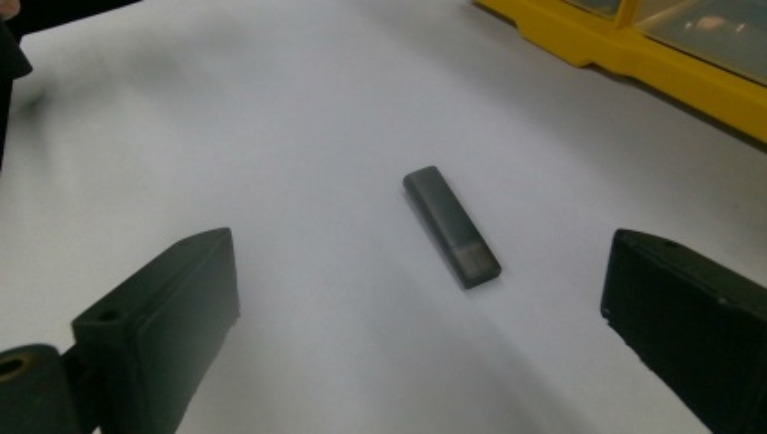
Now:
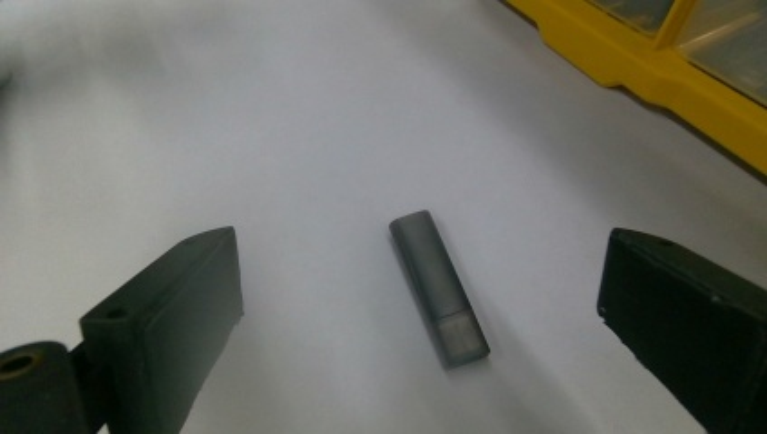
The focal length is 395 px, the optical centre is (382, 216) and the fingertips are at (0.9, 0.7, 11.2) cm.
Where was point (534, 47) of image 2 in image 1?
[515, 42]
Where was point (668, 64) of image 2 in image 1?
[628, 39]
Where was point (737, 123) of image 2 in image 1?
[691, 80]
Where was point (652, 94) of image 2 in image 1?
[618, 66]
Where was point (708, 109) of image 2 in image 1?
[666, 71]
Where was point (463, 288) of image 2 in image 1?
[473, 223]
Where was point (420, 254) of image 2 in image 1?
[431, 199]
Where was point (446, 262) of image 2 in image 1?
[455, 204]
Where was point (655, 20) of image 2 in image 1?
[614, 6]
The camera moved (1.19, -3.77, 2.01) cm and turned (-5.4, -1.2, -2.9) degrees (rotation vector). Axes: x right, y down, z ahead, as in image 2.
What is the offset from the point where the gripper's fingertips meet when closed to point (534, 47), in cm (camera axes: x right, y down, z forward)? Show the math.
In image 1: (515, 42)
Lens distortion: small
Without the rotation = (515, 42) rotated by (5.4, 1.2, 2.9) degrees = (541, 2)
Parallax in y = 2 − 47 = -45 px
Pixels from centre = 2 − 216 = -214 px
Depth = (focal length × move down − pixels from centre × move ahead) / parallax = (395 × (-3.77) − (-214) × 2.01) / (-45) = (-1489.15 − (-430.14)) / (-45) = -1059.01 / (-45) = 23.5 cm
Right of the camera ≈ 9.2 cm
Down from the camera ≈ -10.2 cm
Offset = (right, down, depth) − fingertips = (9.2, -10.2, 23.5) − (0.9, 0.7, 11.2) = (8.3, -10.9, 12.3) cm
Between the fingers? no
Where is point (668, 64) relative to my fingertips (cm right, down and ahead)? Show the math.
In image 1: (628, 39)
Lens distortion: small
Without the rotation = (628, 39) rotated by (5.4, 1.2, 2.9) degrees = (662, 3)
Parallax in y = 3 − 64 = -61 px
Pixels from centre = 3 − 216 = -213 px
Depth = (focal length × move down − pixels from centre × move ahead) / parallax = (395 × (-3.77) − (-213) × 2.01) / (-61) = (-1489.15 − (-428.13)) / (-61) = -1061.02 / (-61) = 17.4 cm
Right of the camera = (x − centre x) × depth / focal length = (668 − 382) × 17.4 / 395 = 12.6 cm
Down from the camera = (y − centre y) × depth / focal length = (64 − 216) × 17.4 / 395 = -6.7 cm
Offset = (right, down, depth) − fingertips = (12.6, -6.7, 17.4) − (0.9, 0.7, 11.2) = (11.7, -7.4, 6.2) cm
Between the fingers? no
